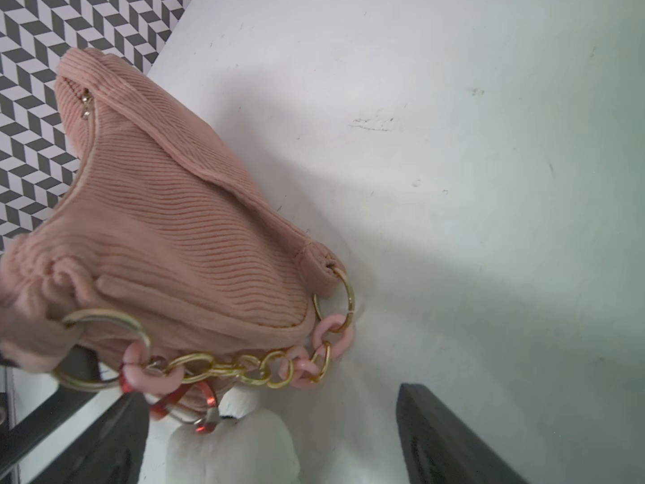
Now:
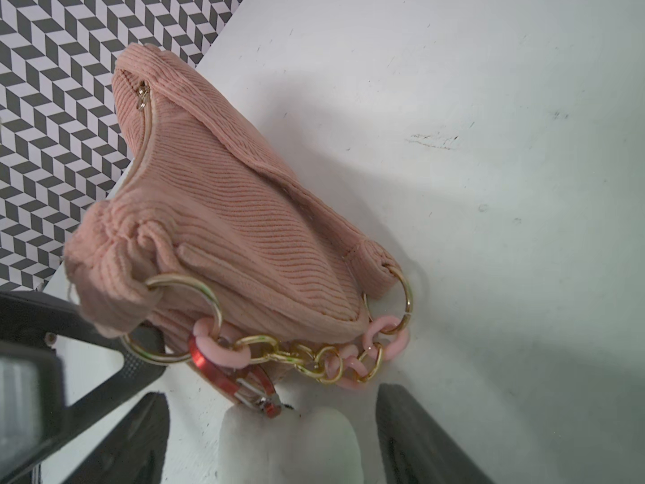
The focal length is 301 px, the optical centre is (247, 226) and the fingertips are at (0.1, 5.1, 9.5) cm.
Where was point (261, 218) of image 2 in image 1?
[204, 229]
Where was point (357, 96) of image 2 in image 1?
[304, 86]
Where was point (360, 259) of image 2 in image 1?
[307, 261]
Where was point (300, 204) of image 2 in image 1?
[248, 209]
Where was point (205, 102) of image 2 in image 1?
[149, 110]
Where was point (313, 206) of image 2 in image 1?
[259, 211]
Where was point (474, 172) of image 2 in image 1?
[408, 151]
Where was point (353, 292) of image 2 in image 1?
[300, 294]
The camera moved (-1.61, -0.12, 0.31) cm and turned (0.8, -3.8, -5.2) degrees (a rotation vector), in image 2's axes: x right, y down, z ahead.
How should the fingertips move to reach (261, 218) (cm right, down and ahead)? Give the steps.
In image 1: (204, 229)
Lens distortion: small
Without the rotation = (204, 229) rotated by (-0.8, 3.8, 5.2) degrees = (224, 230)
Shift in x = 224 - 261 = -37 px
Pixels from centre = 224 - 247 = -23 px
Depth = (focal length * move right - pixels from centre * move ahead) / shift = (301 * (-1.61) - (-23) * 0.31) / (-37) = (-484.61 - (-7.13)) / (-37) = -477.48 / (-37) = 12.9 cm
Right of the camera = (x - centre x) * depth / focal length = (261 - 247) * 12.9 / 301 = 0.6 cm
Down from the camera = (y - centre y) * depth / focal length = (218 - 226) * 12.9 / 301 = -0.3 cm
Offset = (right, down, depth) - fingertips = (0.6, -0.3, 12.9) - (0.1, 5.1, 9.5) = (0.5, -5.4, 3.4) cm
Between the fingers? no
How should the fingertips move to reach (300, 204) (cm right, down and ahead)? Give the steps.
In image 1: (248, 209)
Lens distortion: small
Without the rotation = (248, 209) rotated by (-0.8, 3.8, 5.2) degrees = (269, 214)
Shift in x = 269 - 300 = -31 px
Pixels from centre = 269 - 247 = 22 px
Depth = (focal length * move right - pixels from centre * move ahead) / shift = (301 * (-1.61) - 22 * 0.31) / (-31) = (-484.61 - 6.82) / (-31) = -491.43 / (-31) = 15.9 cm
Right of the camera = (x - centre x) * depth / focal length = (300 - 247) * 15.9 / 301 = 2.8 cm
Down from the camera = (y - centre y) * depth / focal length = (204 - 226) * 15.9 / 301 = -1.2 cm
Offset = (right, down, depth) - fingertips = (2.8, -1.2, 15.9) - (0.1, 5.1, 9.5) = (2.7, -6.3, 6.4) cm
Between the fingers? no
